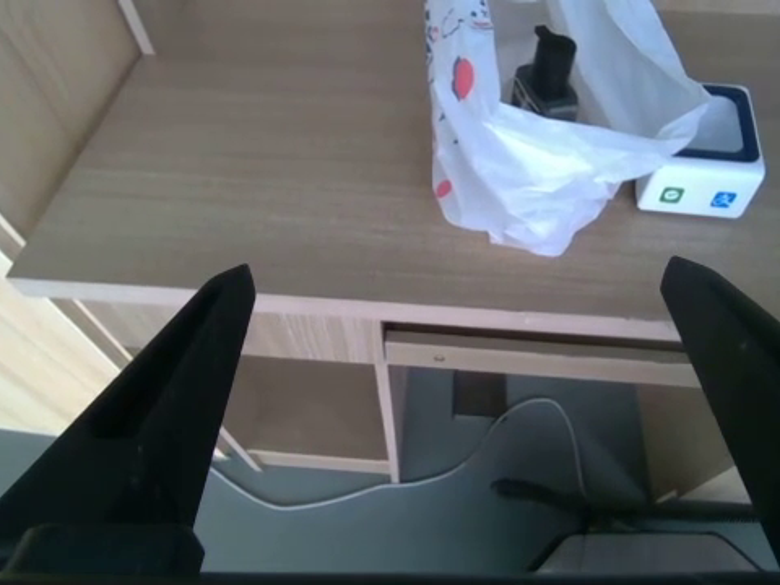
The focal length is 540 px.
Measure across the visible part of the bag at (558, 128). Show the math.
Real size ≈ 20.0 cm
Opposite edges: (433, 128), (696, 128)
Size in the image = 696 - 433 = 263 px
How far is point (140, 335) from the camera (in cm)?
54.9
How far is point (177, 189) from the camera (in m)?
0.51
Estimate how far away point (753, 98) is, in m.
0.59
